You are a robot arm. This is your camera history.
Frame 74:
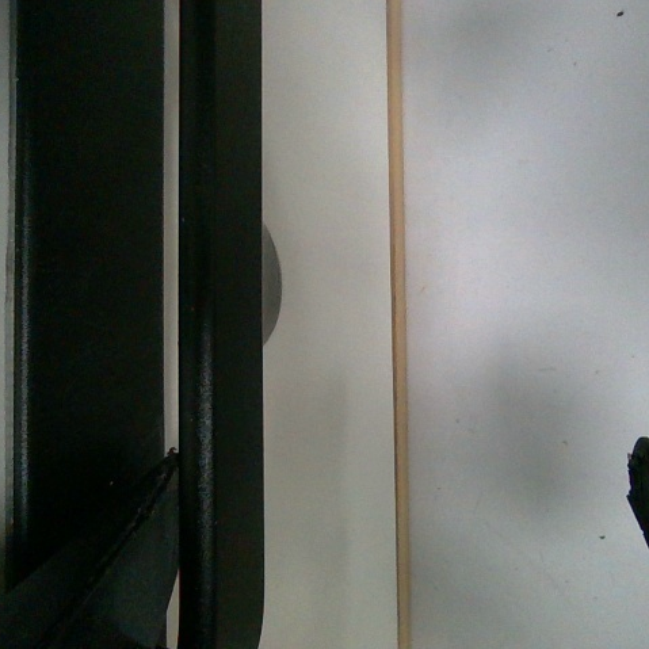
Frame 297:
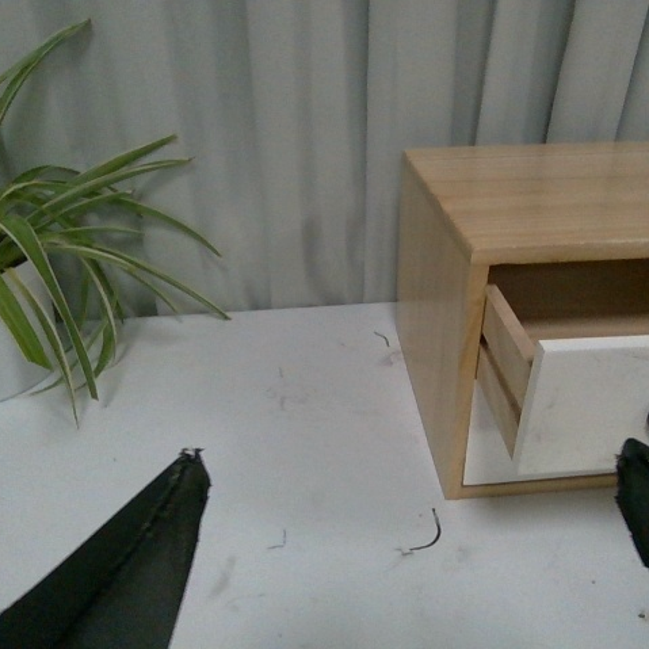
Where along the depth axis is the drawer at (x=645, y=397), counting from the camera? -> The drawer at (x=645, y=397) has a depth from the camera of 10.2 in.
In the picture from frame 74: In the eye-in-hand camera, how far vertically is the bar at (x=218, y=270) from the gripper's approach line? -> Viewed through the wrist-mounted camera, the bar at (x=218, y=270) is displaced vertically from the gripper's boresight by 1.4 in up.
